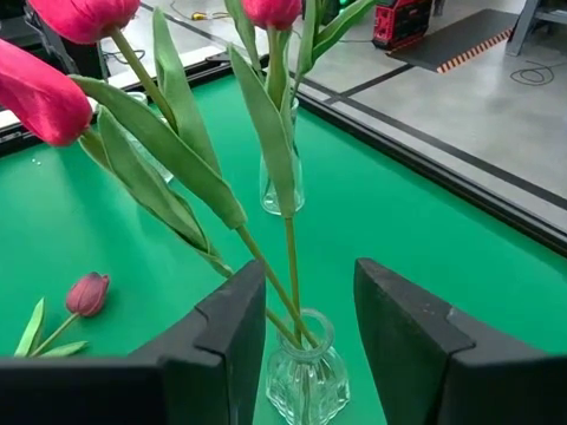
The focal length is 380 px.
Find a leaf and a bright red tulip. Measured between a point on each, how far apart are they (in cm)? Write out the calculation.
Leaf: pixel (31, 337), depth ≈ 36.7 cm
Bright red tulip: pixel (25, 84), depth ≈ 13.2 cm
Gap in the image plane ≈ 22.5 cm
Depth gap = 36.7 - 13.2 = 23.5 cm
Distance = √(gap in the image plane² + depth gap²) = √(22.5² + 23.5²) = 32.5 cm
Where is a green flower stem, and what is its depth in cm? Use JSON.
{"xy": [164, 106], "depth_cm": 16.9}
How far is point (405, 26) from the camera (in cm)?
281.4
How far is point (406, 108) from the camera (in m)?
2.25
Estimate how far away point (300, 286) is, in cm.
41.0
